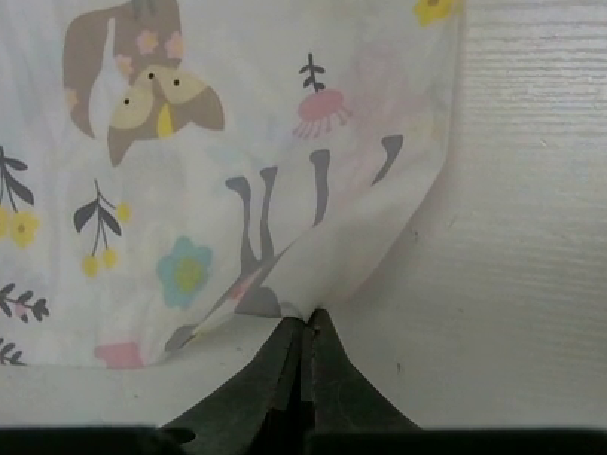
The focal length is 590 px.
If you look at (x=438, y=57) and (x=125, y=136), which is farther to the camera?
(x=125, y=136)

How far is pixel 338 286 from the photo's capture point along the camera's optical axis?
0.636ft

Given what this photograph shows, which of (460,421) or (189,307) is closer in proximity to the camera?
(460,421)

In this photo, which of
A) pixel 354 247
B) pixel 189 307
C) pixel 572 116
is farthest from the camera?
pixel 189 307

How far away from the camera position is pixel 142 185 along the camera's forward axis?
0.221m

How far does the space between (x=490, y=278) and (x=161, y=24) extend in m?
0.143

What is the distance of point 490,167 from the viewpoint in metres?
0.179

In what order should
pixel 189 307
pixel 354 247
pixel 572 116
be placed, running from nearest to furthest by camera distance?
pixel 572 116 < pixel 354 247 < pixel 189 307

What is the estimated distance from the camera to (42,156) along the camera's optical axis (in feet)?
0.773

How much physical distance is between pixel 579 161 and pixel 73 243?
18.5cm

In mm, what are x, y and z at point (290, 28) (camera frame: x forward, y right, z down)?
(196, -4, -65)

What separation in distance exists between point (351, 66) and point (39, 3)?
0.127 m

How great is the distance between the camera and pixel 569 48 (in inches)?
6.69

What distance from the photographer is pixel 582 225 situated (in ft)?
0.562

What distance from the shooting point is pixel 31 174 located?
23.8 centimetres

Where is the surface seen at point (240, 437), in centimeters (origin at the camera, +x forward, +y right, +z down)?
(7.3, -0.8, 2.6)

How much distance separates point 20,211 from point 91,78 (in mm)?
63

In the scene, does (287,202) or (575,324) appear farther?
(287,202)

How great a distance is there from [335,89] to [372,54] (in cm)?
1.6

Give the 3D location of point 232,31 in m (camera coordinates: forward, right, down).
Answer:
(0.204, -0.024, -0.066)

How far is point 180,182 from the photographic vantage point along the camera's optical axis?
0.215 metres

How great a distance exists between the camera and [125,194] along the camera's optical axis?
22.3 cm
